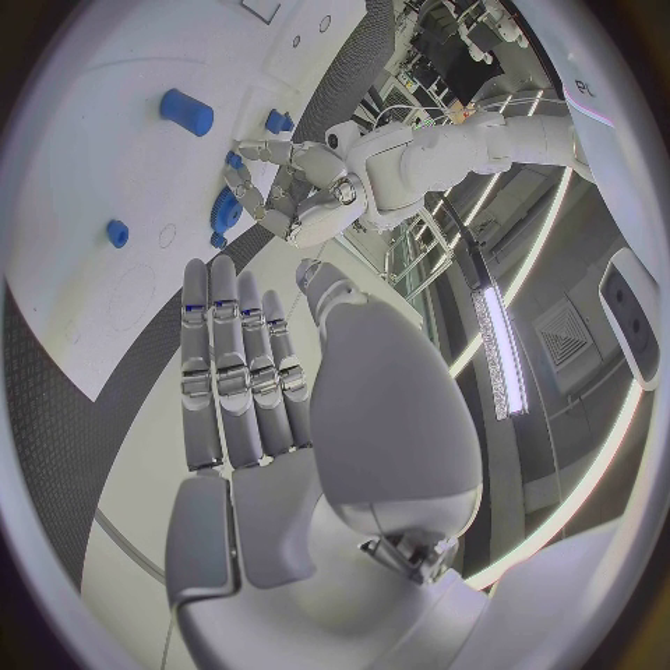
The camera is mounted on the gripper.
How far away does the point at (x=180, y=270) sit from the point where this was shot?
approximately 20 centimetres
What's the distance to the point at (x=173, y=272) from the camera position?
approximately 19 centimetres
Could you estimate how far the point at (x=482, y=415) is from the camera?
approximately 181 centimetres
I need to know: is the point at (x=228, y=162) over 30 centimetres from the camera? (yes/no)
no
